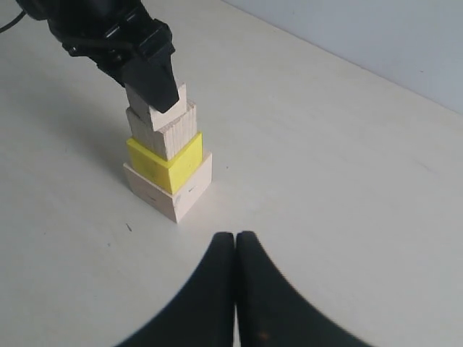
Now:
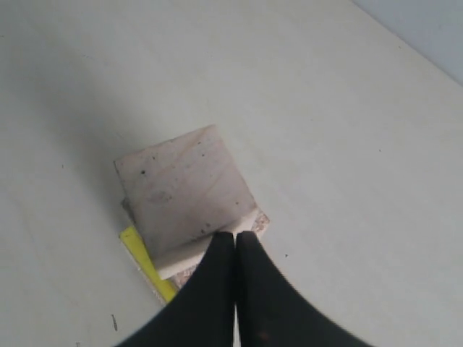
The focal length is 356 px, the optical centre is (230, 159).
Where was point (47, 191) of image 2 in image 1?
[60, 167]
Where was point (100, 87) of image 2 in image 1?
[76, 97]
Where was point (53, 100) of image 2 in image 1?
[45, 112]
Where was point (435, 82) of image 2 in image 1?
[301, 48]
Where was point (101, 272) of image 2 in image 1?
[112, 204]
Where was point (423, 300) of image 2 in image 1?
[313, 172]
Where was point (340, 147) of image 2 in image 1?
[248, 99]
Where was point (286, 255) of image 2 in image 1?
[227, 167]
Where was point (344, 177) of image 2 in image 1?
[254, 116]
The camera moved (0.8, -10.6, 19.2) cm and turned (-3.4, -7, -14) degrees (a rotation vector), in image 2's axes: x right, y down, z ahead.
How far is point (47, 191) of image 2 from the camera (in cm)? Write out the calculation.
In image 1: (60, 167)
Lens distortion: small
Corrected for the turn = (60, 167) rotated by (3.4, 7, 14) degrees = (115, 112)
Disparity in y = 112 - 191 = -79 px
Pixels from centre = 112 - 159 = -47 px
Depth = (focal length × move down - pixels from centre × move ahead) / disparity = (356 × (-10.6) - (-47) × 19.2) / (-79) = (-3773.6 - (-902.4)) / (-79) = -2871.2 / (-79) = 36.3 cm
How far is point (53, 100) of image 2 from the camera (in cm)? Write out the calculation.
In image 1: (45, 112)
Lens distortion: small
Corrected for the turn = (45, 112) rotated by (3.4, 7, 14) degrees = (113, 57)
Disparity in x = 113 - 53 = 60 px
Pixels from centre = 113 - 230 = -117 px
Depth = (focal length × move right - pixels from centre × move ahead) / disparity = (356 × 0.8 - (-117) × 19.2) / 60 = (284.8 - (-2246.4)) / 60 = 2531.2 / 60 = 42.2 cm
